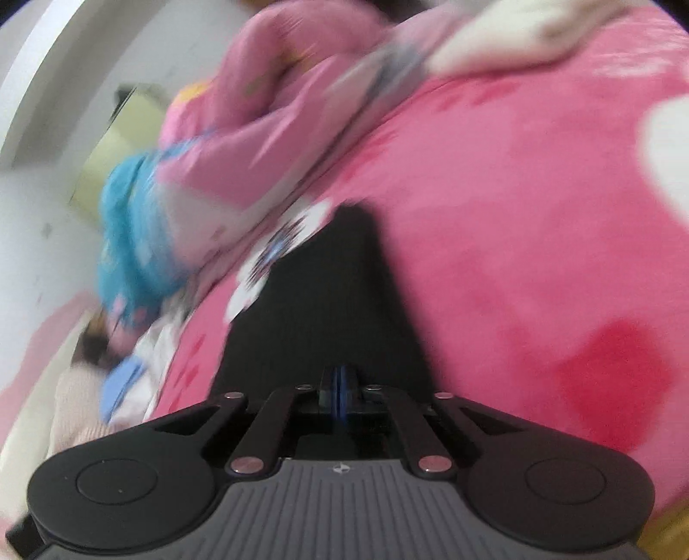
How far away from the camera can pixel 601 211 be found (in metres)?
0.107

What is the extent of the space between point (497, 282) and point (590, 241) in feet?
0.162

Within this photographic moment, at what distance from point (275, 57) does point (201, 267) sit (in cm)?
46.7

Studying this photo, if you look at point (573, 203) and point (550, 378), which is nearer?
point (550, 378)

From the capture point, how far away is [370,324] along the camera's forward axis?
165 mm

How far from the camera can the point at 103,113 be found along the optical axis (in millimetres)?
1798

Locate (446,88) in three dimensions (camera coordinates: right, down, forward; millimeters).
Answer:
(150, -297, 373)

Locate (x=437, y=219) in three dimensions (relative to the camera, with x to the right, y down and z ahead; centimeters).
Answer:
(6.4, -5.1, 20.3)

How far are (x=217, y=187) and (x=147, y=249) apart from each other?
0.282 meters

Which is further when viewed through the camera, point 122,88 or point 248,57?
point 122,88

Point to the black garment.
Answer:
[336,302]

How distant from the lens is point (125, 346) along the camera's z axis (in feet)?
3.058

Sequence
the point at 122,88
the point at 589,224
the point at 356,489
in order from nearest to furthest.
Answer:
the point at 356,489
the point at 589,224
the point at 122,88

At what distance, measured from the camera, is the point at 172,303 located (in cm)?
79.0

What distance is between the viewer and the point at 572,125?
145mm

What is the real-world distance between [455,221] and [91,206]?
8.634 feet

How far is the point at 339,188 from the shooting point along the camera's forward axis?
0.430 m

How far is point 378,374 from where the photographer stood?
13.9 cm
